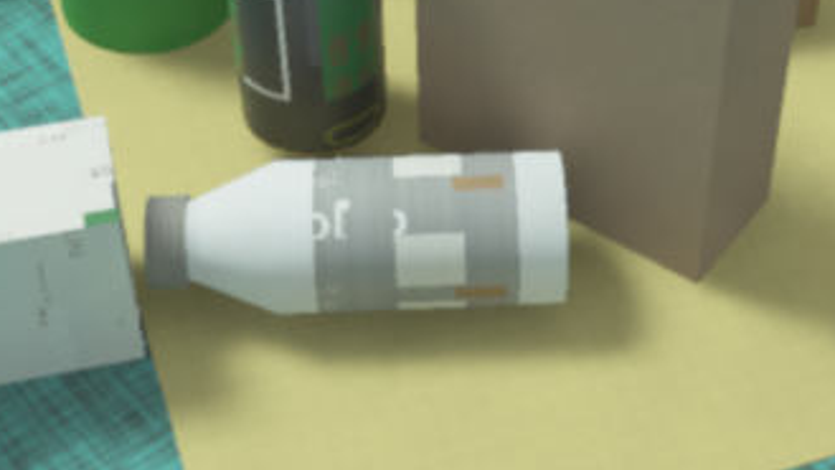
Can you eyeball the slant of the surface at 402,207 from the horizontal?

23°

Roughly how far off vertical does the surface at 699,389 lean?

90°

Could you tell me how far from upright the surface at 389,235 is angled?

46°

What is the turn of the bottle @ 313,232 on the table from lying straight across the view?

2°

